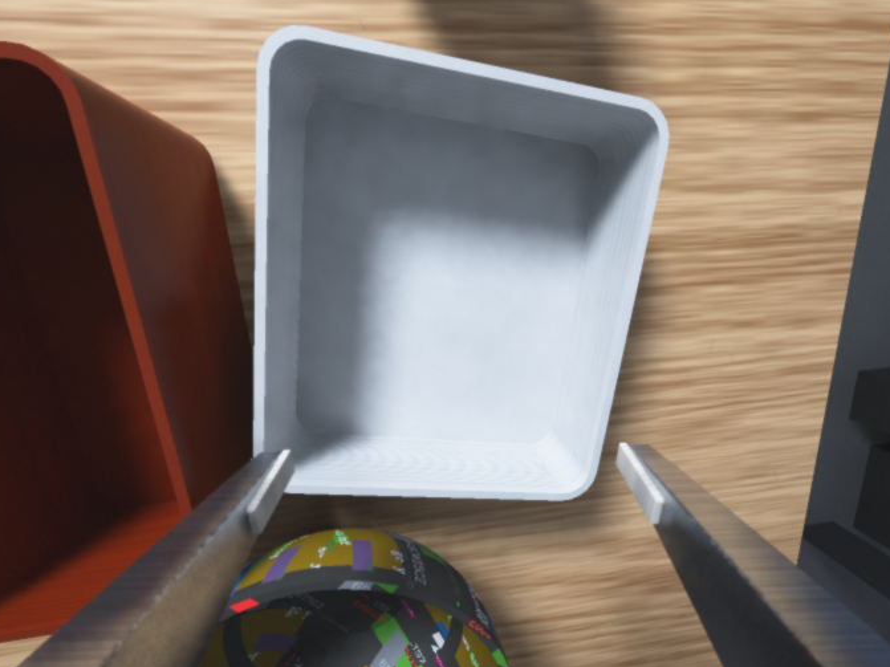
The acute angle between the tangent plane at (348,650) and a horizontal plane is 38°.
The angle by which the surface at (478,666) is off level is 68°.
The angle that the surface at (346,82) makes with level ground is 90°.
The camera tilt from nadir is 12°.
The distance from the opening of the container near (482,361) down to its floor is 0.050 meters.
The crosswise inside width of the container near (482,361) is 0.144 meters.
